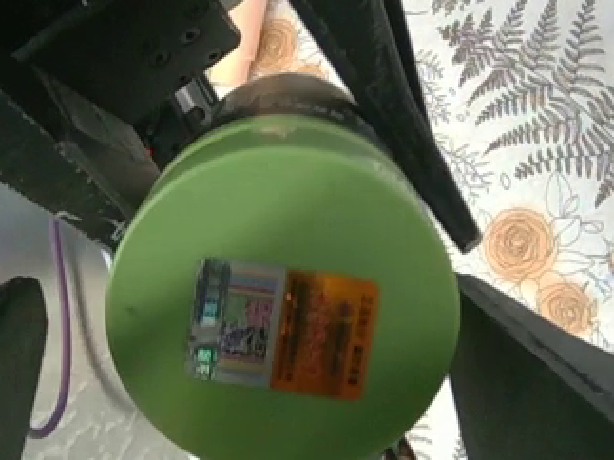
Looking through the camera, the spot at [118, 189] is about 17.0 centimetres away.
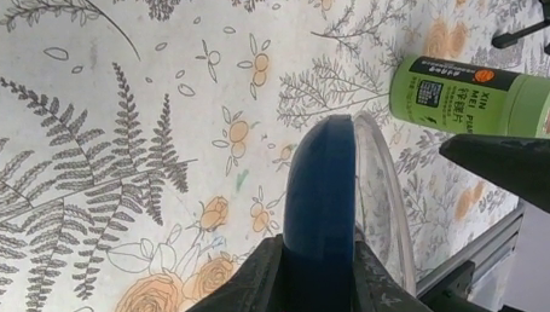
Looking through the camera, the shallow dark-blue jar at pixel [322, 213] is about 12.0 centimetres away.
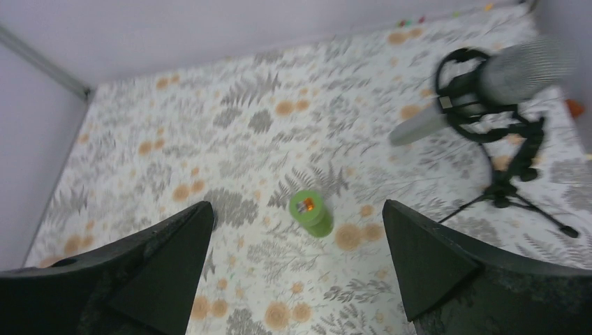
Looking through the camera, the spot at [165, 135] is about 72.9 centimetres away.
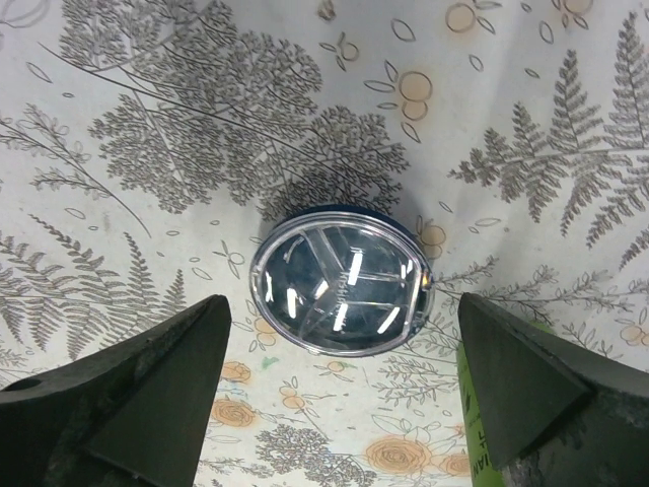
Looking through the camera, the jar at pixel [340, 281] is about 17.8 centimetres away.
